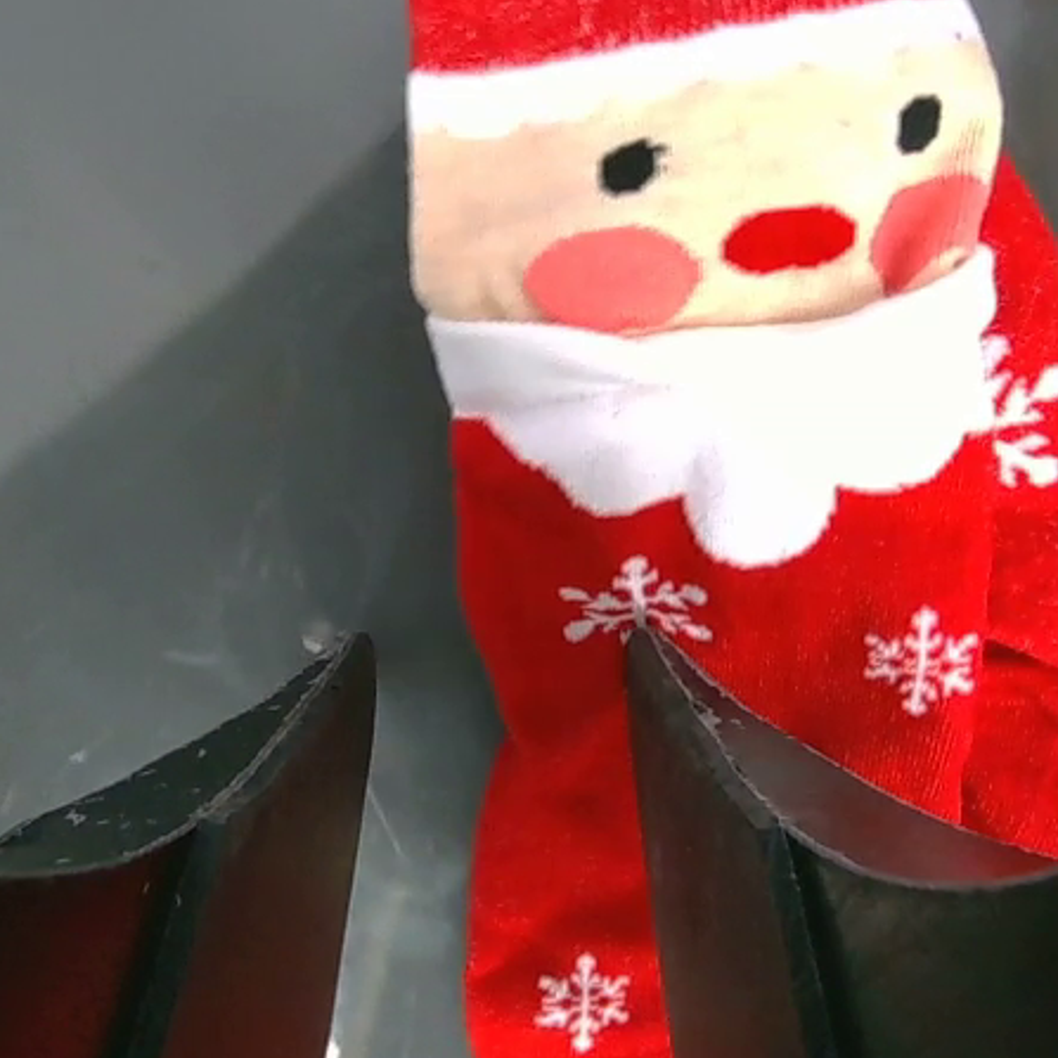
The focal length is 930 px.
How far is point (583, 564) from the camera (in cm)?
13.1
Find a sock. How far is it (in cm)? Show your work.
Location: (704, 273)
Endpoints: (457, 515), (990, 515)
Apparent size = 990 − 457 = 533 px
True size ≈ 7.4 cm
Depth = focal length × true size / apparent size = 930 × 7.4 / 533 = 12.9 cm
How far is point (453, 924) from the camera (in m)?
0.163
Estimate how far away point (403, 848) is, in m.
0.160
